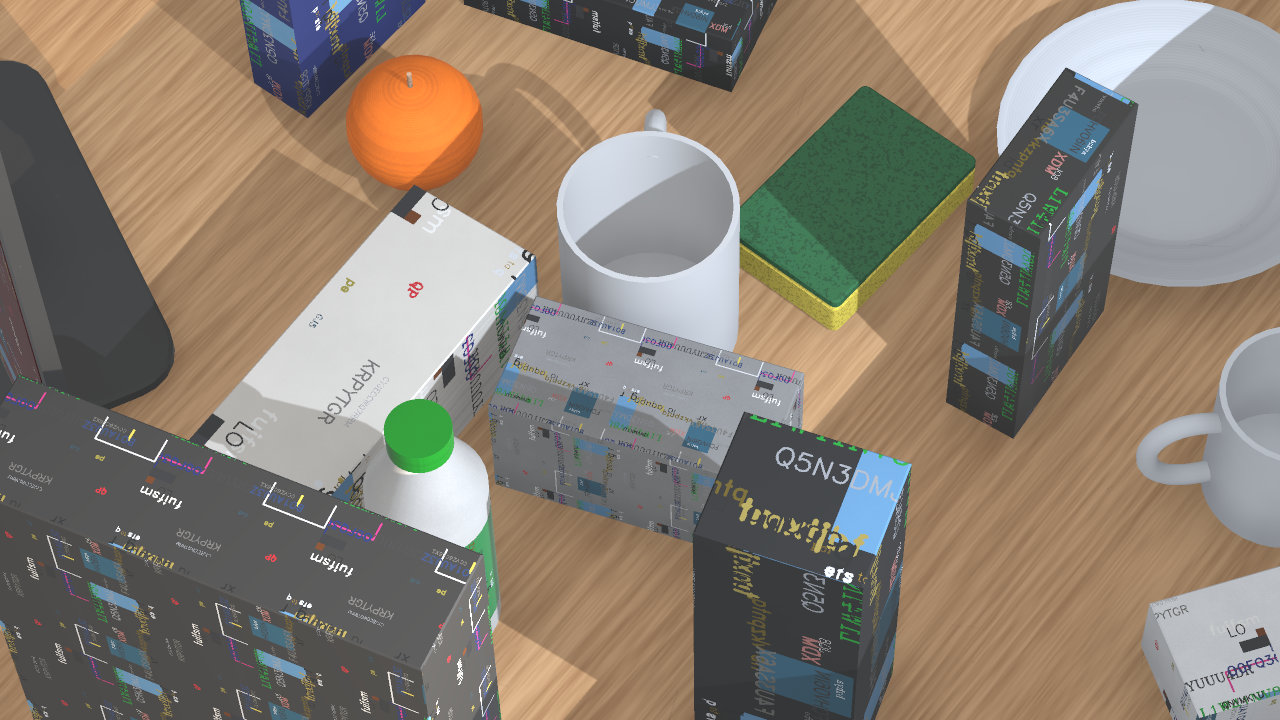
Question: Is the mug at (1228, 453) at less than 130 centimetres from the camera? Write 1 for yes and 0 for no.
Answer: 0

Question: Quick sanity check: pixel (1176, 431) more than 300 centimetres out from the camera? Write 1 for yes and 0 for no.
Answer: 0

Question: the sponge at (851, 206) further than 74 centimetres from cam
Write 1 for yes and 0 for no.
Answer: 1

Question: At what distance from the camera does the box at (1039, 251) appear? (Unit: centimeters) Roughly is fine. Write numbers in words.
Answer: One hundred sixty-five centimetres.

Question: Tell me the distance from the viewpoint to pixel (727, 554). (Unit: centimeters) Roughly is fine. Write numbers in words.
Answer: One hundred fifty-five centimetres.

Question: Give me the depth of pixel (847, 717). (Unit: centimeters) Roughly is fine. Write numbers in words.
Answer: One hundred sixty-three centimetres.

